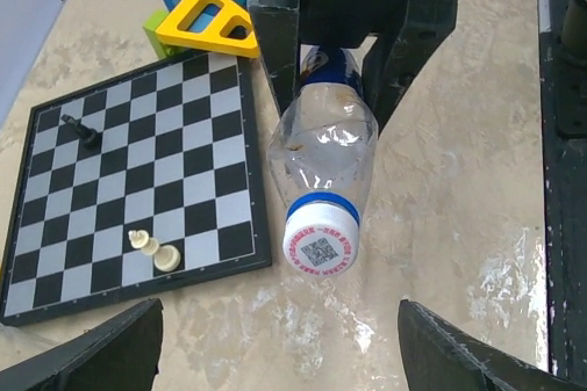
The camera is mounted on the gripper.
**In the picture, is the white cap near column 321, row 234 further left or further right than the chessboard near column 173, row 173?**
right

**The gripper's maximum opening is 1 centimetre. Is the white cap near column 321, row 234 narrow enough to go between the fingers?**
no

**What depth direction, closer to the camera or farther from it, takes the white cap near column 321, row 234 to the chessboard near column 173, row 173?**
farther

**To get to the chessboard near column 173, row 173 in this view, which way must the blue label slide, left or right?**
left

**When the blue label is moved over to the chessboard near column 173, row 173, does it end up farther from the camera or closer to it?**
farther

**Which way in the image, up or down, should the robot move the white cap near column 321, row 234 to put it at the blue label?**
up

**Which vertical direction in the frame gets the blue label over to the chessboard near column 173, row 173?**
down

